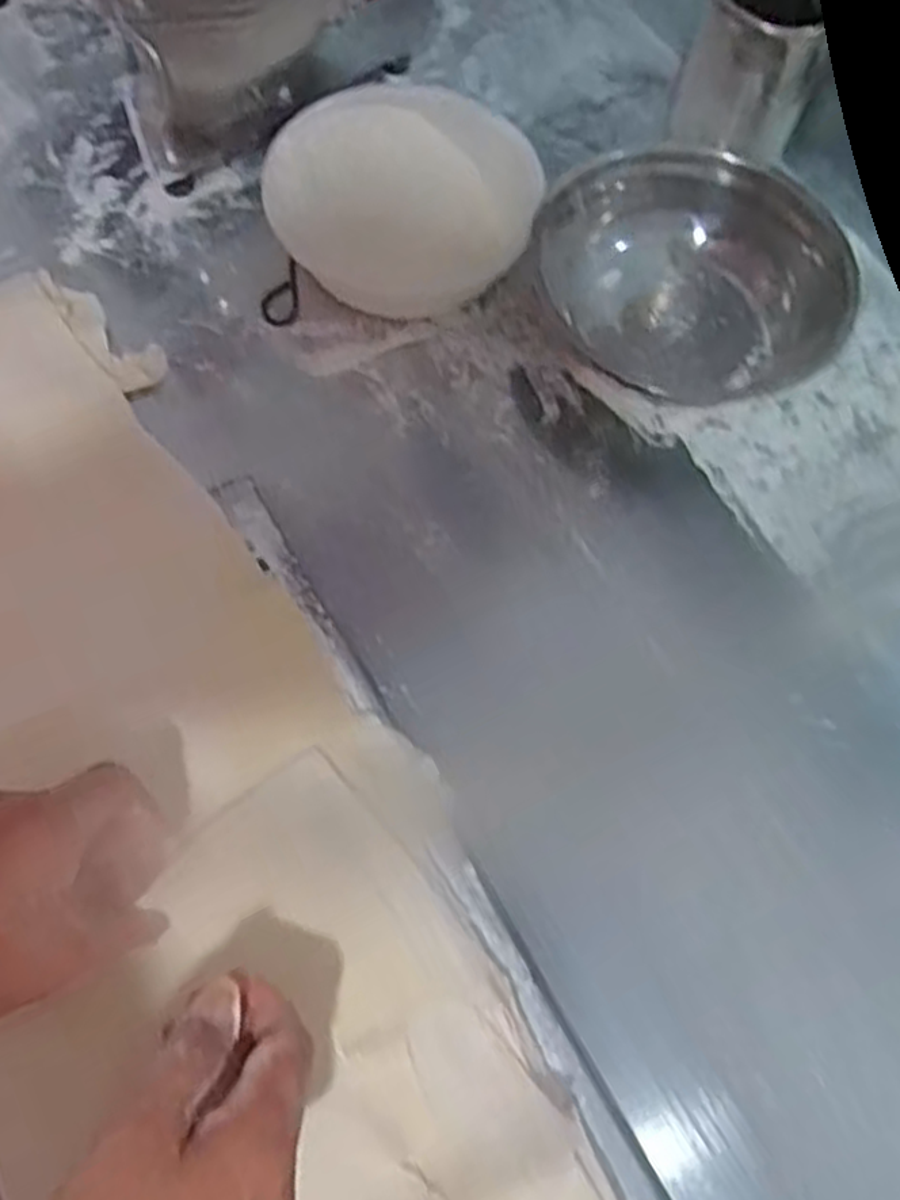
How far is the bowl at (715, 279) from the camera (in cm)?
64.8
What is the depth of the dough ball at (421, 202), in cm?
67.2
